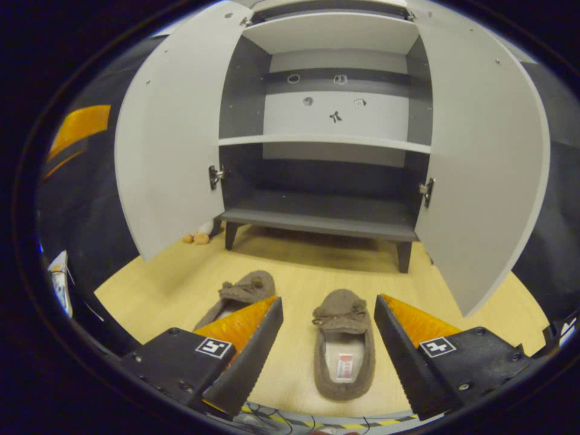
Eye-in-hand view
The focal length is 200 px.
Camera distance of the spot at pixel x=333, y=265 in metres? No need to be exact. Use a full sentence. The spot at pixel x=333, y=265 has a depth from the camera of 0.43 m.
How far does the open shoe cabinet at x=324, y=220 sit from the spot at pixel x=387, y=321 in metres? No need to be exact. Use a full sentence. The 3D distance between the spot at pixel x=387, y=321 and the open shoe cabinet at x=324, y=220 comes to 0.31 m.
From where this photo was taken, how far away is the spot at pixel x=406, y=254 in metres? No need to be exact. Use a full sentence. The distance from the camera to the spot at pixel x=406, y=254 comes out to 0.35 m.
